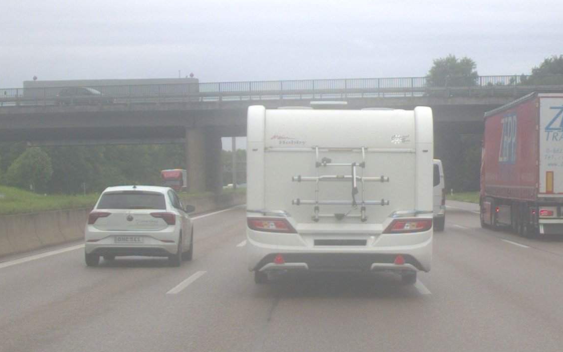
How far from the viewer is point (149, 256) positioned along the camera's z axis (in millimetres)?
28874

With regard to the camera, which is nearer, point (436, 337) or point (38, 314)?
point (436, 337)

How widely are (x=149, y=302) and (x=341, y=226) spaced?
2.74 metres

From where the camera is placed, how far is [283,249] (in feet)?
69.1

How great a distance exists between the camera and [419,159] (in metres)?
21.1

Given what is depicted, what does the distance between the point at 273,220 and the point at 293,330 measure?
3.48 meters

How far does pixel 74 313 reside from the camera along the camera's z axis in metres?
19.7

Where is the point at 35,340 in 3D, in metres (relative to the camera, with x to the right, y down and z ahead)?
(-2.35, 1.56, 16.47)

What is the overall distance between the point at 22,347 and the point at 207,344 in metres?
1.69

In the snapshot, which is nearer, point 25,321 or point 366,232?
point 25,321

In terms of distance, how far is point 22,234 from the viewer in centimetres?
3567

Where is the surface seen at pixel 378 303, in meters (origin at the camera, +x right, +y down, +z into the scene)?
(1.22, 1.58, 21.46)

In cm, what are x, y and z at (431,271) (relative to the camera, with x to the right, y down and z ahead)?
(185, 116, 2108)

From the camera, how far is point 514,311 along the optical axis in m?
20.5

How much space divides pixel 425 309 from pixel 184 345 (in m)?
5.57

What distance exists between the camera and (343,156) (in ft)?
69.4

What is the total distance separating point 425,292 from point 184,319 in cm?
344

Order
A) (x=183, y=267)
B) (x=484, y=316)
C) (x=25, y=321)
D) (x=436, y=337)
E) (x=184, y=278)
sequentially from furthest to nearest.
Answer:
(x=183, y=267) > (x=184, y=278) > (x=484, y=316) > (x=25, y=321) > (x=436, y=337)

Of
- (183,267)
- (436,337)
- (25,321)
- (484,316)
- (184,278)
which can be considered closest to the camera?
(436,337)

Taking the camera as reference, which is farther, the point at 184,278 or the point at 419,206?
the point at 184,278

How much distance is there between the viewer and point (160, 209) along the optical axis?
29.1 meters

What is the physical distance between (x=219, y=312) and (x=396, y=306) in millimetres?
2472

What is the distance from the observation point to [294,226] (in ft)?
69.0
